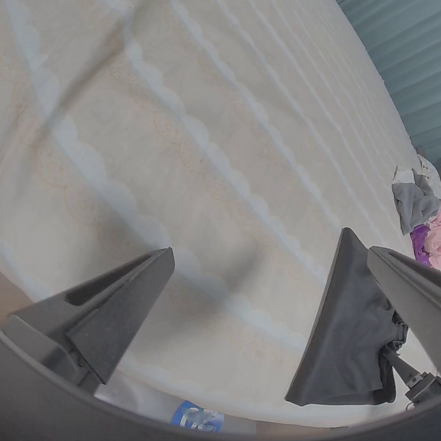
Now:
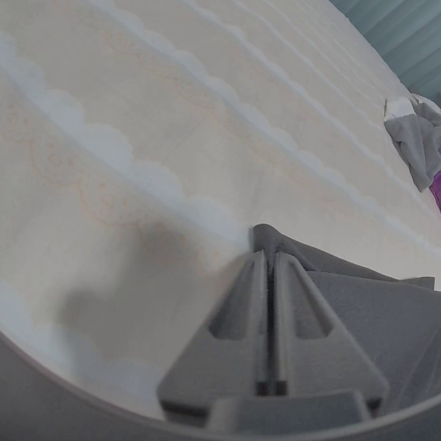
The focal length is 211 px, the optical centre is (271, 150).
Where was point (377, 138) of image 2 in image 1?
[386, 196]
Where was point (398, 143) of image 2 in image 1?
[397, 201]
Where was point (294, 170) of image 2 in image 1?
[356, 209]
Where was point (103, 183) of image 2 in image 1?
[318, 206]
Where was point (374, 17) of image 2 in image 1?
[404, 81]
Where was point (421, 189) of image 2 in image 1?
[404, 233]
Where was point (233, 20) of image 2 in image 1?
[338, 119]
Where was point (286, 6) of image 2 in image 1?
[354, 92]
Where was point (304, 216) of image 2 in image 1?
[357, 228]
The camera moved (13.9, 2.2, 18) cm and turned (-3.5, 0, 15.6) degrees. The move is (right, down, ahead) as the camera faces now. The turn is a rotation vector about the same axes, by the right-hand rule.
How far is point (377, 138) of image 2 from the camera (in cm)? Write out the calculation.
In image 1: (386, 196)
Lens distortion: too large to triangulate
Estimated depth ≈ 28.8 cm
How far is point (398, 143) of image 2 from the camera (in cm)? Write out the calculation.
In image 1: (397, 201)
Lens distortion: too large to triangulate
Estimated depth ≈ 34.3 cm
